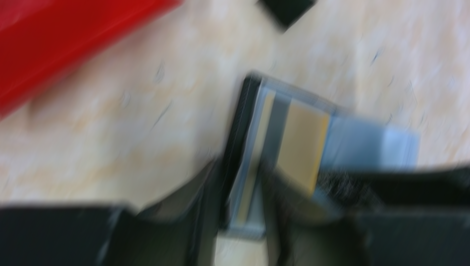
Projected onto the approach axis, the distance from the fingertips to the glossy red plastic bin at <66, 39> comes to 1 cm.
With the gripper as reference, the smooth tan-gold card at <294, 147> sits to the right.
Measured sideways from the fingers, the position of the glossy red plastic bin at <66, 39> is 7 cm left.
